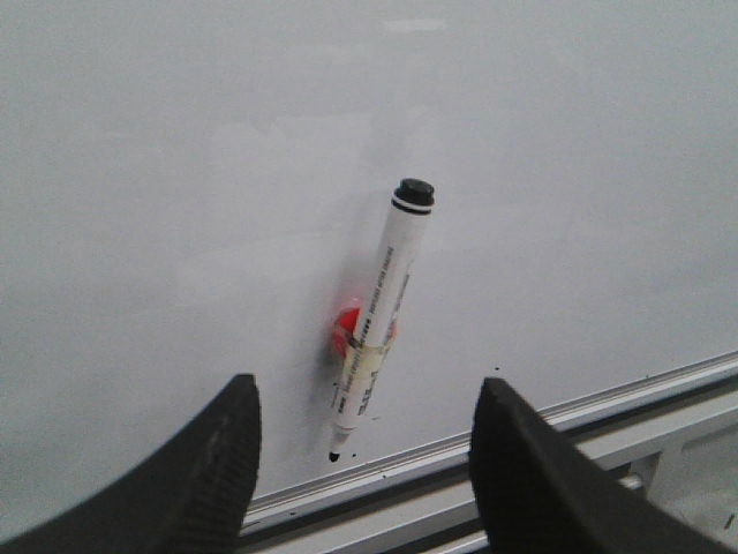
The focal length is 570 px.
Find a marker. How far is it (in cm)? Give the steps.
Position in the image: (370, 343)
Opposite edges: (359, 315), (393, 326)
Size in pixels = √((393 − 359)² + (326 − 315)²) = 36 px
True size ≈ 1.4 cm
Depth = focal length × true size ÷ size in pixels = 570 × 1.4 ÷ 36 = 22.2 cm
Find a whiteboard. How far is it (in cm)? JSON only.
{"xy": [205, 155], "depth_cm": 19.0}
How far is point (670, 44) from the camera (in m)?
0.235
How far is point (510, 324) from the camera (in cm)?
28.3
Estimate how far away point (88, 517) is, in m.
0.066
